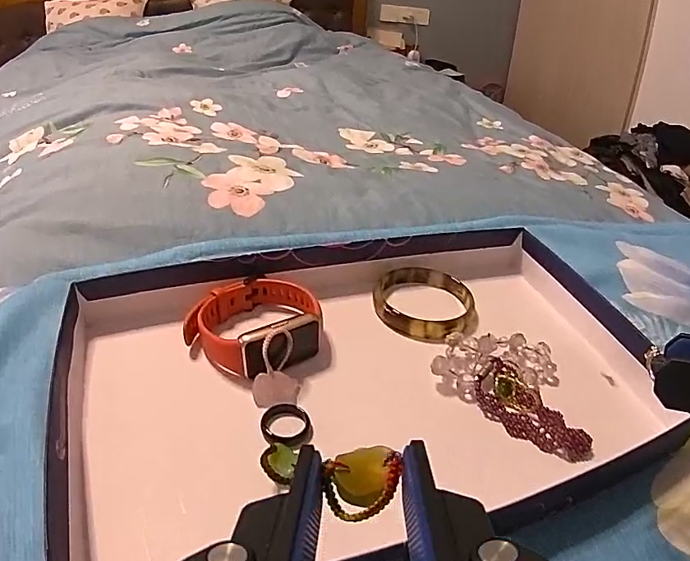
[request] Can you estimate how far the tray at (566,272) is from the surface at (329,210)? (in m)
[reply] 0.299
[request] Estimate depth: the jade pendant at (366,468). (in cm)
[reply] 11.8
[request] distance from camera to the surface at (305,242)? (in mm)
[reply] 350
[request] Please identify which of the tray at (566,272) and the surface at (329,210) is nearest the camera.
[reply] tray at (566,272)
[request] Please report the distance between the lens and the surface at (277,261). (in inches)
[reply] 11.5
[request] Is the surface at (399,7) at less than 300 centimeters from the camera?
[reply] Yes.
